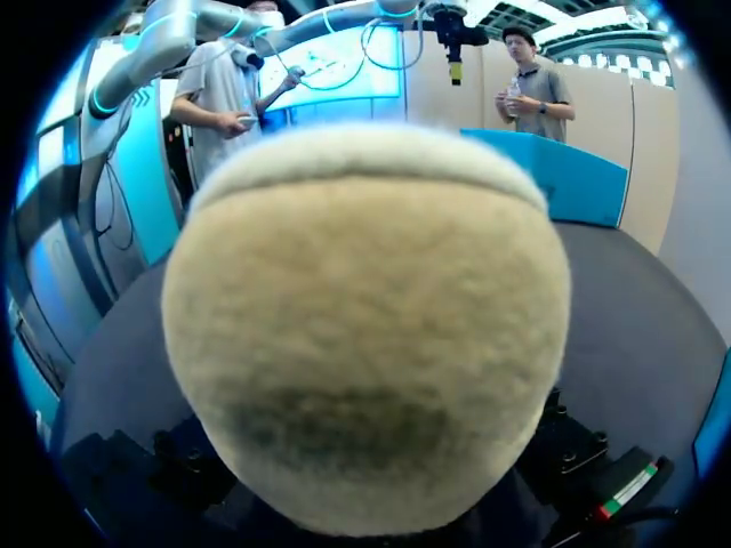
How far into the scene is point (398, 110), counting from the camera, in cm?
~152 cm
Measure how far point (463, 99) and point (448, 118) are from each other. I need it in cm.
~22 cm
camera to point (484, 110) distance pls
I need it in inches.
~58 in
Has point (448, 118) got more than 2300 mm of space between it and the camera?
no
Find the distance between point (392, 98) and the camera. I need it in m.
~1.45 m
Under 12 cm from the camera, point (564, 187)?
no
